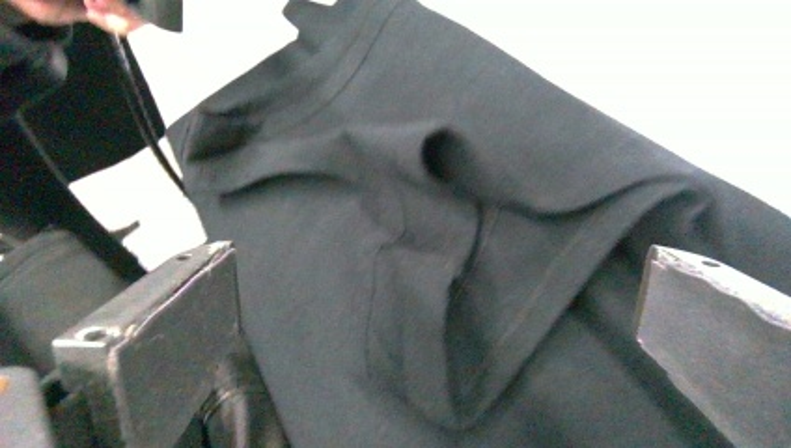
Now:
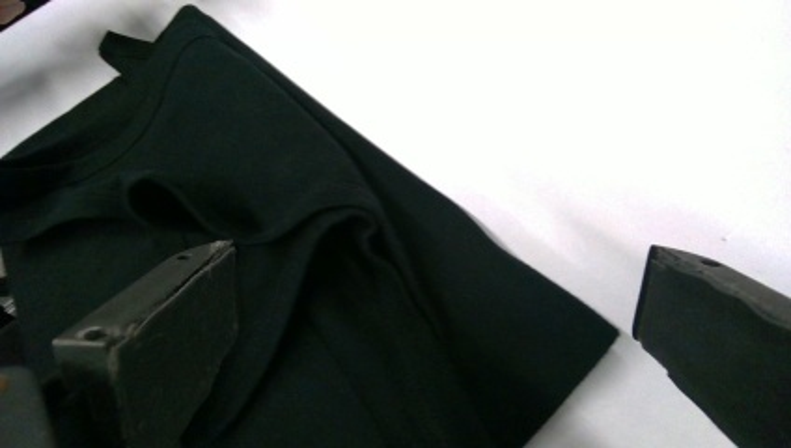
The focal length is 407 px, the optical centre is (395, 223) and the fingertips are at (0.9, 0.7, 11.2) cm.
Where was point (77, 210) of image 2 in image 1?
[280, 164]
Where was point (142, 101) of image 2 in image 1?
[340, 59]
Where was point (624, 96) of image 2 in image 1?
out of view
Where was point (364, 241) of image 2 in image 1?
[689, 217]
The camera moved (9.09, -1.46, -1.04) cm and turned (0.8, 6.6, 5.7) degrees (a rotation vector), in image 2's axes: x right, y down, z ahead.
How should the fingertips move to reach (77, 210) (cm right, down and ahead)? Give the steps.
In image 1: (280, 164)
Lens distortion: small
With the camera's turn undone = (280, 164) rotated by (-0.8, -6.6, -5.7) degrees = (222, 182)
Shift in x = 222 - 77 = 145 px
Pixels from centre = 222 - 395 = -173 px
Depth = (focal length · move right - pixels from centre · move ahead) / shift = (407 · 9.09 - (-173) · (-1.04)) / 145 = (3699.63 - 179.92) / 145 = 3519.71 / 145 = 24.3 cm
Right of the camera ≈ -19.2 cm
Down from the camera ≈ -0.8 cm
Offset = (right, down, depth) - fingertips = (-19.2, -0.8, 24.3) - (0.9, 0.7, 11.2) = (-20.1, -1.5, 13.1) cm
Between the fingers? no
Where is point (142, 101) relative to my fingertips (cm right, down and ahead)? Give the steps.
In image 1: (340, 59)
Lens distortion: small
With the camera's turn undone = (340, 59) rotated by (-0.8, -6.6, -5.7) degrees = (276, 70)
Shift in x = 276 - 142 = 134 px
Pixels from centre = 276 - 395 = -119 px
Depth = (focal length · move right - pixels from centre · move ahead) / shift = (407 · 9.09 - (-119) · (-1.04)) / 134 = (3699.63 - 123.76) / 134 = 3575.87 / 134 = 26.7 cm
Right of the camera = (x - centre x) · depth / focal length = (142 - 395) · 26.7 / 407 = -16.6 cm
Down from the camera = (y - centre y) · depth / focal length = (101 - 223) · 26.7 / 407 = -8.0 cm
Offset = (right, down, depth) - fingertips = (-16.6, -8.0, 26.7) - (0.9, 0.7, 11.2) = (-17.5, -8.7, 15.5) cm
Between the fingers? no
